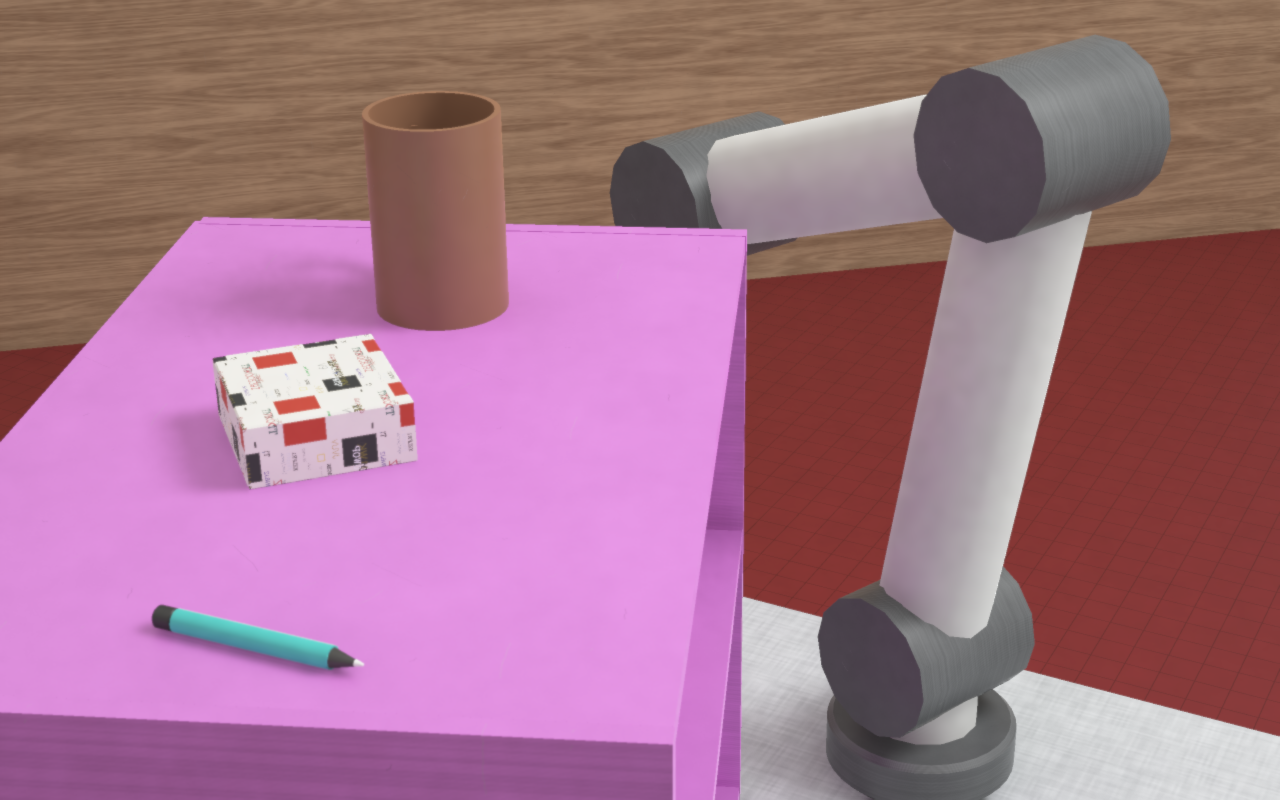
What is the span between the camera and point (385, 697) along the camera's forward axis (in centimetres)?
69.8

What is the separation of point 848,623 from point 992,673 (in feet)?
0.323

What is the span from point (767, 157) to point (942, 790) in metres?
0.419

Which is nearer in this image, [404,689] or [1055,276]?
[404,689]

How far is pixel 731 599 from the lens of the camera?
112.1cm

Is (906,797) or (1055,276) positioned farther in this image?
(906,797)

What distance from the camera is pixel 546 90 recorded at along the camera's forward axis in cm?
401.8

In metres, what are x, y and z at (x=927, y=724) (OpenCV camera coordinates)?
(0.186, 0.209, 1.271)

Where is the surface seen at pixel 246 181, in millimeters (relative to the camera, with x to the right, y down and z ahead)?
(-791, -439, 3958)

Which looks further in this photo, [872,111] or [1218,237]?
[1218,237]

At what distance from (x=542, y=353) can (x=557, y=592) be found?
0.753 ft

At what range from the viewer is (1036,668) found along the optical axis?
2.891 metres

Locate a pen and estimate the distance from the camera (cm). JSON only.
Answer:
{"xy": [251, 638], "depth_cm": 72.1}

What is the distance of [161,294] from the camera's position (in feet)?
3.429

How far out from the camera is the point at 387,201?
3.197 feet

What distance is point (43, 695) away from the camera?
70.2 centimetres

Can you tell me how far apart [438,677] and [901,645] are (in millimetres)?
569

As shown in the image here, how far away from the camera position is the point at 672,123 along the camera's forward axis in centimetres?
410.7
